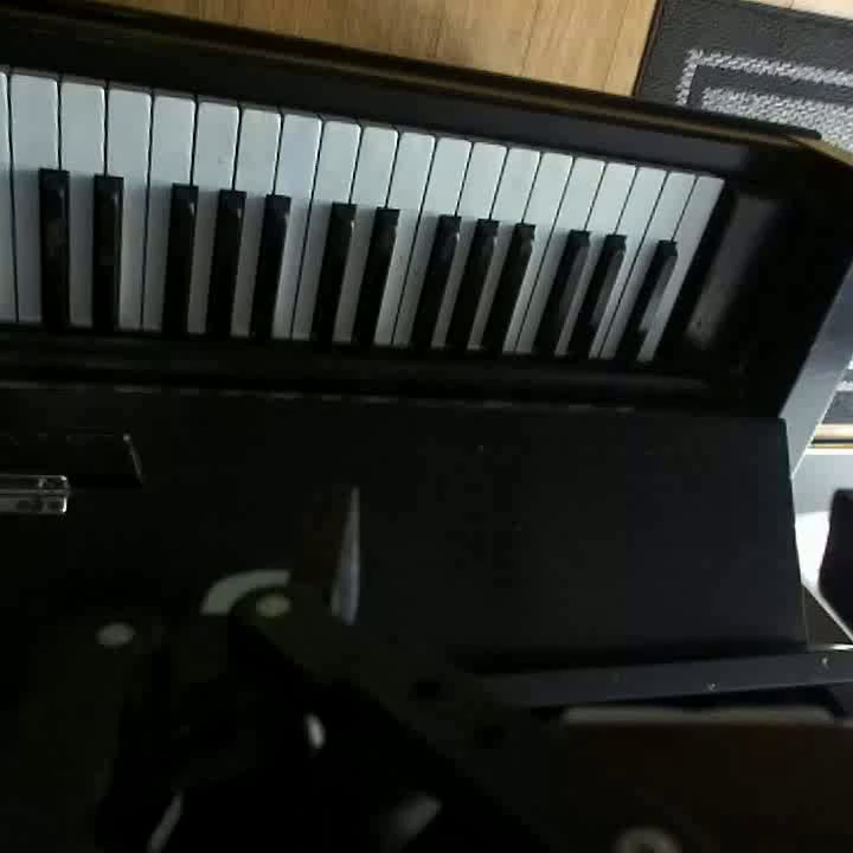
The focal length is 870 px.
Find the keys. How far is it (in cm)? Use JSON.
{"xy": [192, 226], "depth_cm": 51.9}
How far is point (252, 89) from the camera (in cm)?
49.0
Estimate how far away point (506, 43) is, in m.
1.234
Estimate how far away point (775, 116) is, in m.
1.383
